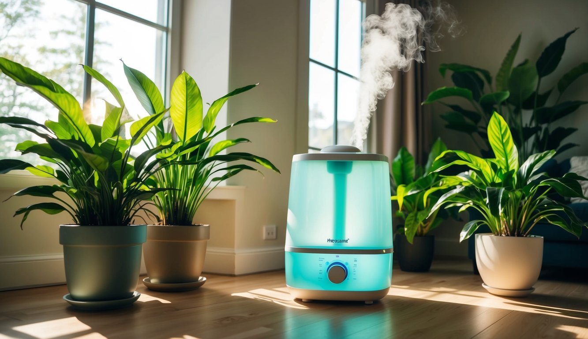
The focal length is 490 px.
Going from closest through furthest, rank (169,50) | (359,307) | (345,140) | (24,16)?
(359,307) < (24,16) < (169,50) < (345,140)

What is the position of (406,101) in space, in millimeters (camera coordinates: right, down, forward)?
(837, -509, 3695)

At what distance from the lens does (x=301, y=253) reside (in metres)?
1.73

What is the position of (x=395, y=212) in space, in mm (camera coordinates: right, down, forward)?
(657, 279, 3205)

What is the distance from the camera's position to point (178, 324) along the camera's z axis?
1400 millimetres

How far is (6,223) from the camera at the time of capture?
195 centimetres

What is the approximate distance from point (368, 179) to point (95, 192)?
895mm

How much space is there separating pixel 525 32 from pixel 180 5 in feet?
8.62

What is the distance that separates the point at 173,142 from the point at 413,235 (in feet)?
4.62

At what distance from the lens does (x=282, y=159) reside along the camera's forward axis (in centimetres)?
279

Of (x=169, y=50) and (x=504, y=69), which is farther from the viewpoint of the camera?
(x=504, y=69)

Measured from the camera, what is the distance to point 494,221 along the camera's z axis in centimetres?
196

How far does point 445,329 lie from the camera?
4.59 ft

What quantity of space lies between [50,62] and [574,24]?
3472 mm

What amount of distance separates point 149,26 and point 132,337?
5.93 ft

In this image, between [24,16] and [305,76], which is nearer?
[24,16]

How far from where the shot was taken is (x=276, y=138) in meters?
2.75

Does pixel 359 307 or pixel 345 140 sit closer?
pixel 359 307

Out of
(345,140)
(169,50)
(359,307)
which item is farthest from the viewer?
(345,140)

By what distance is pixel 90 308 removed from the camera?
1542 millimetres

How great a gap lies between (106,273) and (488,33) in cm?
351

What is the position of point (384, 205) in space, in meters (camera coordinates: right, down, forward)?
(0.32, 0.13, 1.76)

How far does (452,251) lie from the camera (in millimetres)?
3854
